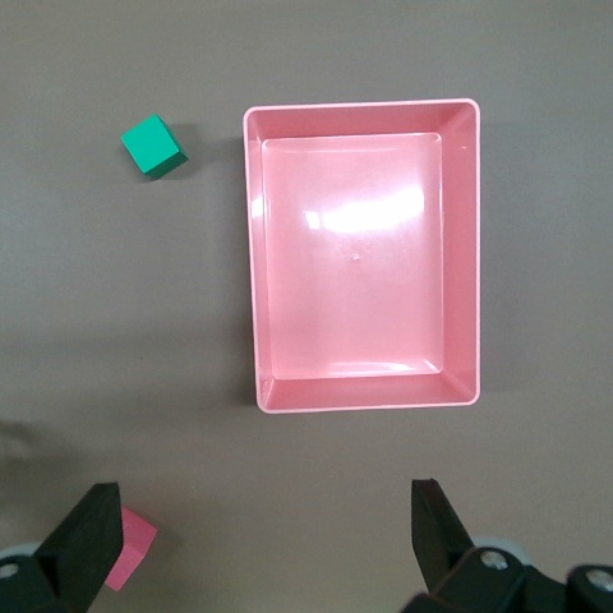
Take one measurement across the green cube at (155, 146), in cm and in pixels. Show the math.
Real size ≈ 5.1 cm
Edge pixels: (135, 160), (172, 135)
Size in pixels = √((172 - 135)² + (160 - 135)²) = 45 px
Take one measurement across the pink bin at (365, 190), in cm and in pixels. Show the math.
Real size ≈ 33.1 cm
Edge pixels: (360, 104), (372, 408)
Size in pixels = √((372 - 360)² + (408 - 104)²) = 304 px
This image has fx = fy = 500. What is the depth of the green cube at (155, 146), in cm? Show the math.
Distance from the camera = focal length · real size / size in pixels = 500 · 5.1 / 45 = 56.7 cm
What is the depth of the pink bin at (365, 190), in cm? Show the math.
Distance from the camera = focal length · real size / size in pixels = 500 · 33.1 / 304 = 54.4 cm
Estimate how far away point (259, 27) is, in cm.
57.9
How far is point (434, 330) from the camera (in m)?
0.62
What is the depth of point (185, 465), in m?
0.65
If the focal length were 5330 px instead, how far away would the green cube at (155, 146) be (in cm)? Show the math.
Distance from the camera = focal length · real size / size in pixels = 5330 · 5.1 / 45 = 604.1 cm
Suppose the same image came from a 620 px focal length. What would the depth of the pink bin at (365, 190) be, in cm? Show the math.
Distance from the camera = focal length · real size / size in pixels = 620 · 33.1 / 304 = 67.5 cm
